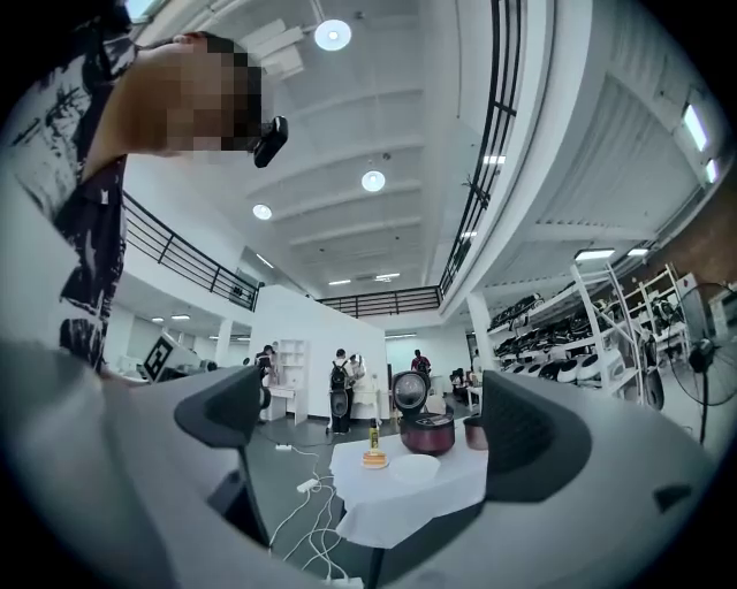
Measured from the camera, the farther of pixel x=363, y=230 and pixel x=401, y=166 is pixel x=363, y=230.
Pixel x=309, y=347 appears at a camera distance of 13.8ft.
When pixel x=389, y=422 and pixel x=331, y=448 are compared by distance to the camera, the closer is pixel x=331, y=448.
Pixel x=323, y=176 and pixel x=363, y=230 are 8.7ft apart.
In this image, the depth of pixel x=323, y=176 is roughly 15.7ft.
